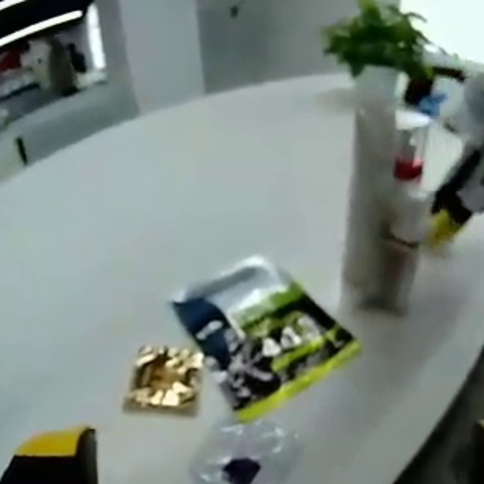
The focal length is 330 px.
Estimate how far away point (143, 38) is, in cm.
187.6
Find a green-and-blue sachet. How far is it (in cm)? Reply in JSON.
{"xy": [262, 335], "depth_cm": 28.5}
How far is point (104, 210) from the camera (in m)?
0.484
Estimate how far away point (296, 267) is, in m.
0.351
